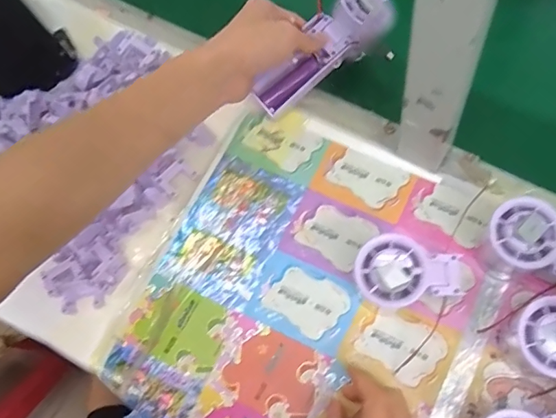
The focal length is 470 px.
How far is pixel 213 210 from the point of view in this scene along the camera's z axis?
461 millimetres

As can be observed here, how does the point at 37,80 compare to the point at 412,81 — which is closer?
the point at 412,81

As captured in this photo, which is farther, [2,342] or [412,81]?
[2,342]

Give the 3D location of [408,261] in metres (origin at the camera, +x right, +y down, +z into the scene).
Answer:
(0.104, 0.042, 0.364)

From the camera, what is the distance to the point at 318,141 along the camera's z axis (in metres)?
0.46

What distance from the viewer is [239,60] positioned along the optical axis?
0.40 m

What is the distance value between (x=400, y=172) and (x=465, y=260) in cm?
10.1

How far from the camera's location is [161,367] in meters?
0.42

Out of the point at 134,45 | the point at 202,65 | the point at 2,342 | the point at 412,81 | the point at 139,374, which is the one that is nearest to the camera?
the point at 412,81

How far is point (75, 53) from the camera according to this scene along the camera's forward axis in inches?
21.81

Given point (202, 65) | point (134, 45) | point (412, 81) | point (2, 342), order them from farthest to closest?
point (2, 342)
point (134, 45)
point (202, 65)
point (412, 81)

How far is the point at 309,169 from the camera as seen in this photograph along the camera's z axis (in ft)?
1.51

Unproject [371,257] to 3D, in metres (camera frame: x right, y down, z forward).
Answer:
(0.075, 0.039, 0.369)

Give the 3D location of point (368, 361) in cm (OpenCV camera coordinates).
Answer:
(7.8, 13.0, 38.9)

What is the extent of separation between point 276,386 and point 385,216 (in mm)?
179

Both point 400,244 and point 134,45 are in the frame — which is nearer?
point 400,244

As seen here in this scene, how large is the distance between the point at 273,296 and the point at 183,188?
0.14m

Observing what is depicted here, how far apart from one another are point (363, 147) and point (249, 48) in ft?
0.45

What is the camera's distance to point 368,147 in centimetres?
45.8

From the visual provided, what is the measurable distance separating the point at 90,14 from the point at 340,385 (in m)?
0.48

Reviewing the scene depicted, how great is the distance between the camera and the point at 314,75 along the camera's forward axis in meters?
0.46

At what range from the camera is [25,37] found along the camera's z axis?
1.671ft

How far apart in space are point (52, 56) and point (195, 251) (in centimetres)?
26.1
